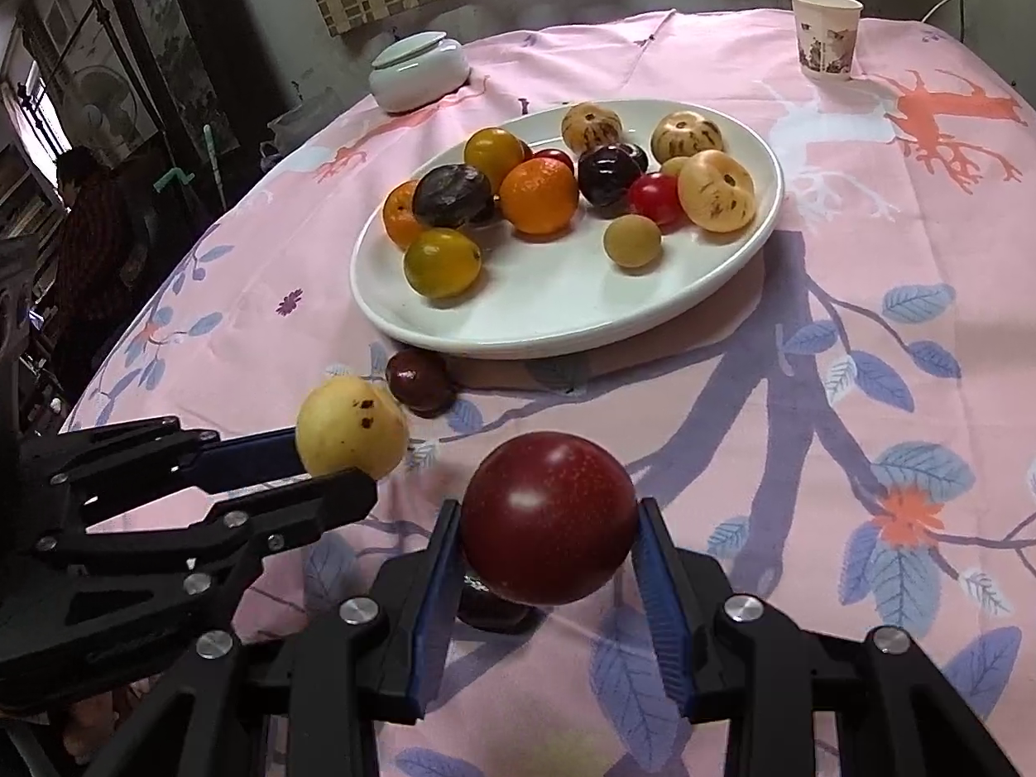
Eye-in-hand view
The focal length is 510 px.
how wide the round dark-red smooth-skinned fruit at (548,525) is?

About 1.5 in.

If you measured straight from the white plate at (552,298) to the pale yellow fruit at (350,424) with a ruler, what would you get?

I'd say 5.3 in.

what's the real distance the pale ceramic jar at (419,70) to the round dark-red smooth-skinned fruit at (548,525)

approx 25.0 in

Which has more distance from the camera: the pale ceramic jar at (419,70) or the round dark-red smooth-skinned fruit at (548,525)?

My answer is the pale ceramic jar.

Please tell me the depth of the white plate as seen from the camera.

Depth: 10.0 in.

